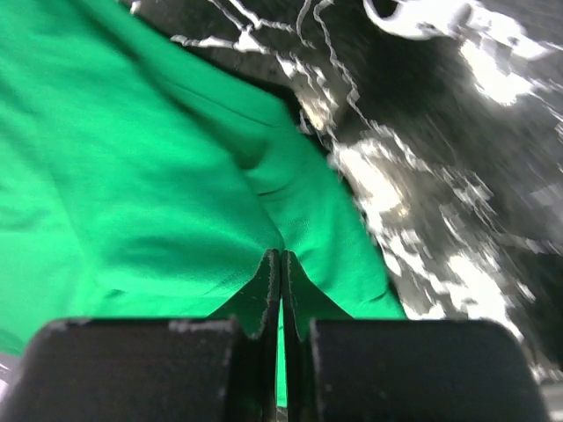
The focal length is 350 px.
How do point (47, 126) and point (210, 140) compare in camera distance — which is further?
point (47, 126)

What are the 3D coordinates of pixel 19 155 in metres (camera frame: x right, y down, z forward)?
(-0.178, -0.040, 0.228)

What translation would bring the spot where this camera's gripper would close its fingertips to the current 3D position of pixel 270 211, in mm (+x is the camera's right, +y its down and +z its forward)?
(-6, -21, 40)

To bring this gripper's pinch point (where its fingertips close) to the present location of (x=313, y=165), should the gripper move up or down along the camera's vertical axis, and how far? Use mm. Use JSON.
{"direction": "up", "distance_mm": 44}

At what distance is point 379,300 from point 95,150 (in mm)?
194

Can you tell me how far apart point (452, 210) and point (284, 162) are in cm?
8.6

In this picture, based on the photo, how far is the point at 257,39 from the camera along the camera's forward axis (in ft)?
0.47

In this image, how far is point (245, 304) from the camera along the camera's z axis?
0.293ft

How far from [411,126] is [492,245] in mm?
78

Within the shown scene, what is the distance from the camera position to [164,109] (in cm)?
17.3

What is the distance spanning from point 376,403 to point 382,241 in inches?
6.64

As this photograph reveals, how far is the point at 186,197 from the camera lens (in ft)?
0.65

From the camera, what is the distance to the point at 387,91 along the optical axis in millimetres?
143

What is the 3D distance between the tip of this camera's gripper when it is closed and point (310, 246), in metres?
0.05

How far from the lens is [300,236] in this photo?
0.19 m

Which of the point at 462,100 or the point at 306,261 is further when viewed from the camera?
the point at 306,261

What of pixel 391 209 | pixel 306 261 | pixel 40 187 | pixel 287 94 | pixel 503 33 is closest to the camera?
pixel 503 33

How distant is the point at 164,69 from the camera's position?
0.536 feet

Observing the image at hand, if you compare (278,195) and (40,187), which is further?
(40,187)

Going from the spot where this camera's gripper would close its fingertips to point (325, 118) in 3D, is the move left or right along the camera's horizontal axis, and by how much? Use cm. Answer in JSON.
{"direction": "right", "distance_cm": 2.0}

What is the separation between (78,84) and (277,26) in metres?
0.11

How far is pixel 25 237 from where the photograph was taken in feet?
0.96

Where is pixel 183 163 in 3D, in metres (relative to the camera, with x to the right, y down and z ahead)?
(-0.055, -0.028, 0.186)

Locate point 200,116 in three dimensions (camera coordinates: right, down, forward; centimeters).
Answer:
(-4.2, -4.9, 17.0)

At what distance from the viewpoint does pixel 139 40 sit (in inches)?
6.20

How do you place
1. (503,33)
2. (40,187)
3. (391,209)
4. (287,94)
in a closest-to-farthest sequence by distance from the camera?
(503,33), (287,94), (391,209), (40,187)

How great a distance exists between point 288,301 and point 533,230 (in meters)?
0.14
